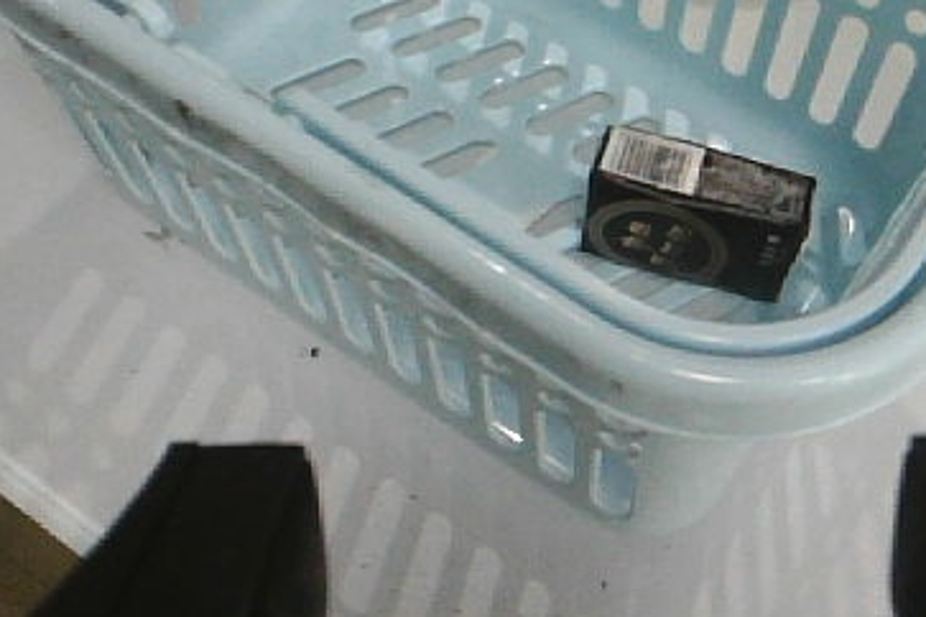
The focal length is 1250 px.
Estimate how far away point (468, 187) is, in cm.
46.5
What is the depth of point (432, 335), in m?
0.351
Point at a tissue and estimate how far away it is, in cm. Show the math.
Position in the image: (700, 210)
Opposite edges: (589, 183), (802, 245)
Apparent size = sqrt((802 - 589)^2 + (245 - 183)^2) = 222 px
Physical size: about 7.2 cm
Distance = focal length * physical size / apparent size = 1250 * 7.2 / 222 = 40.5 cm
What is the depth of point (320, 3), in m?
0.511
